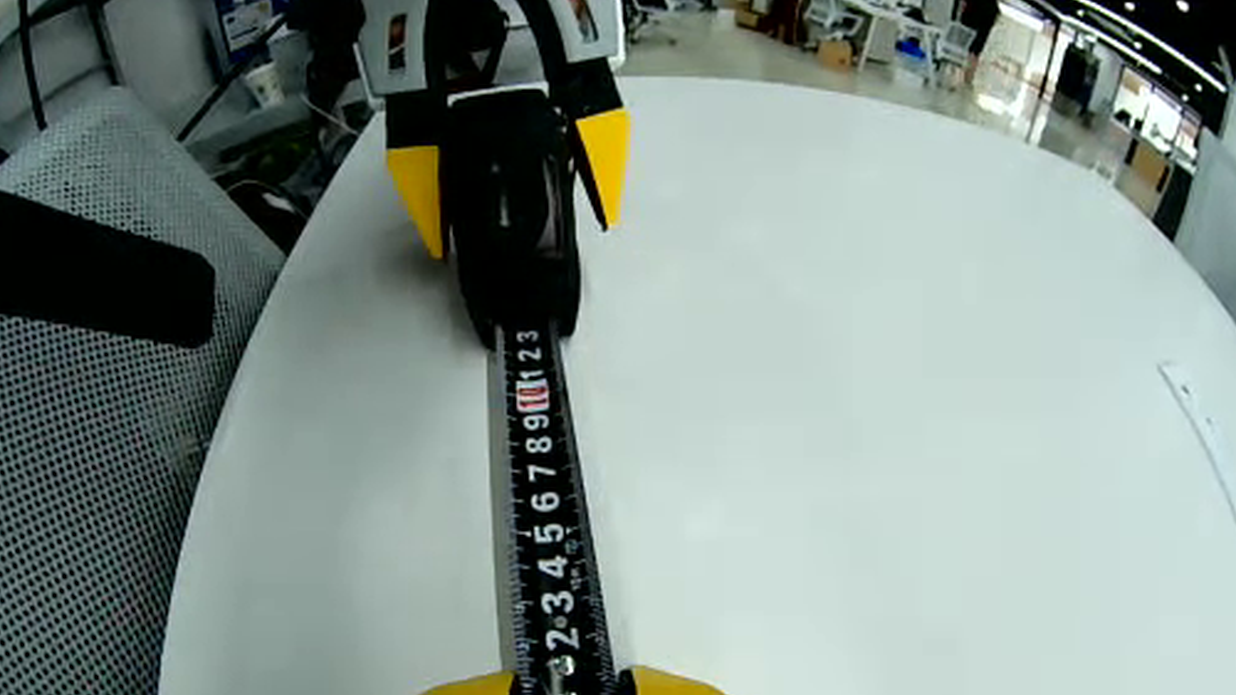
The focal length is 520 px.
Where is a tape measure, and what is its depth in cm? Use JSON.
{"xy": [557, 602], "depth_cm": 12.9}
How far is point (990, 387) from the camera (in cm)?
18.2
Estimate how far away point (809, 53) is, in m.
3.077
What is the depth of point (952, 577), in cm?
13.5
